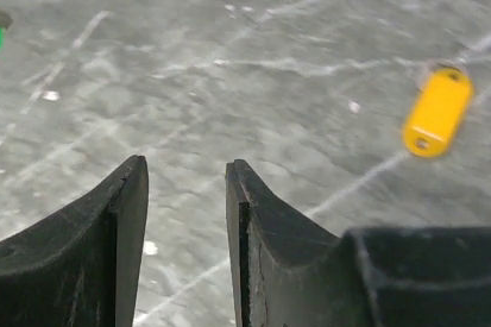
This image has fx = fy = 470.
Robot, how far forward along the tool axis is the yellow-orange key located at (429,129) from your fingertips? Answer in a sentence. The remaining forward travel before the fingers are even with the yellow-orange key located at (429,129) is 5.8 centimetres.
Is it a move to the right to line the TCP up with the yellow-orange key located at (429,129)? Yes
